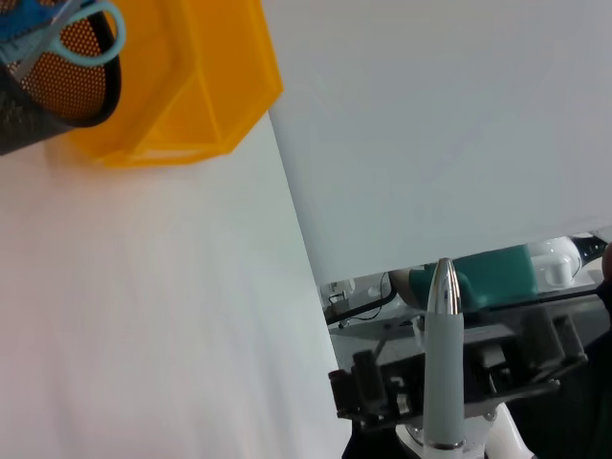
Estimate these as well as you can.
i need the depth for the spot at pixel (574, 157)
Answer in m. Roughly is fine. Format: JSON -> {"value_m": 0.68}
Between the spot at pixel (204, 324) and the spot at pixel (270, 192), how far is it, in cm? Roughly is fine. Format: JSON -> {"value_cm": 25}
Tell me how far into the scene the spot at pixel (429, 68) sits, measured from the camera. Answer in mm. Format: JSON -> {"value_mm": 706}
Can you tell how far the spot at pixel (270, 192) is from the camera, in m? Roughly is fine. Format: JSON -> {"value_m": 0.70}
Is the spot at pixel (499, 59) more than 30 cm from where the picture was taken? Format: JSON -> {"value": true}
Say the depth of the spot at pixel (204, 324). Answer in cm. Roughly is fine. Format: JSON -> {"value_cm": 50}
